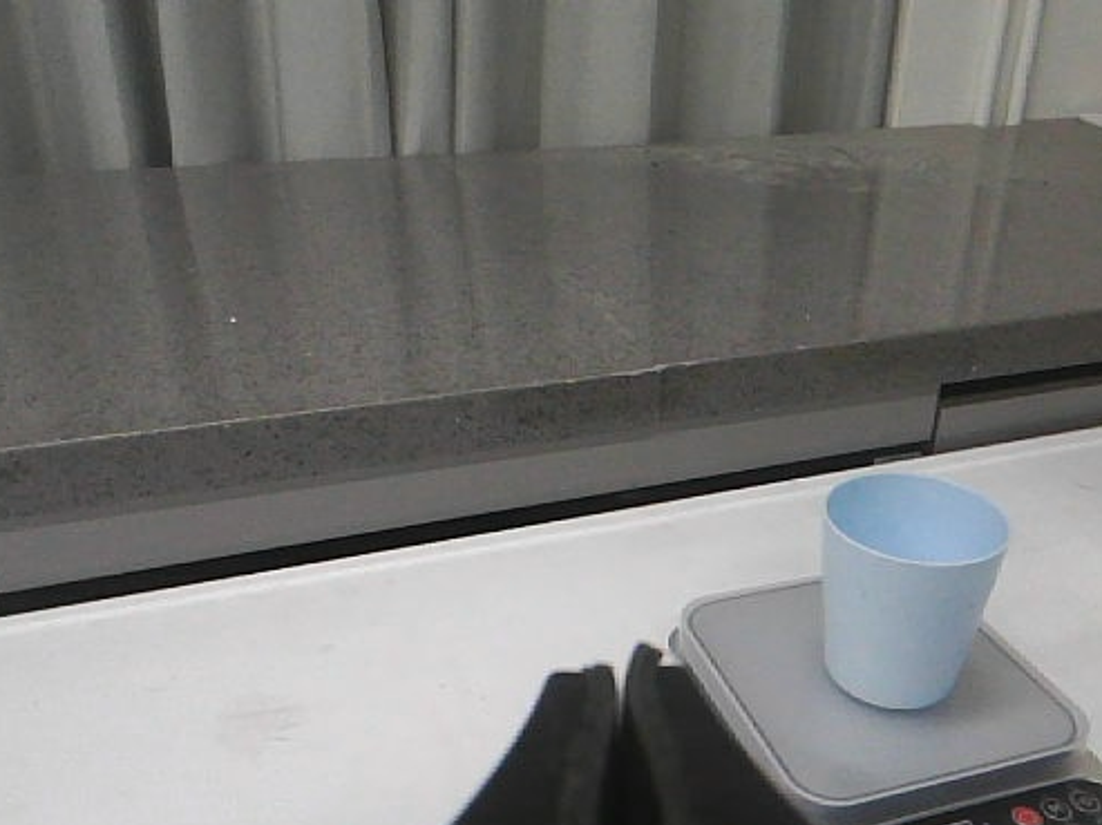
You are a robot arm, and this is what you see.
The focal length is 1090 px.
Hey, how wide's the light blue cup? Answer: 2.5 in
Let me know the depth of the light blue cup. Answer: 16.6 in
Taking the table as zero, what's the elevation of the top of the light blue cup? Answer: 4.7 in
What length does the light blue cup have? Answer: 3.9 in
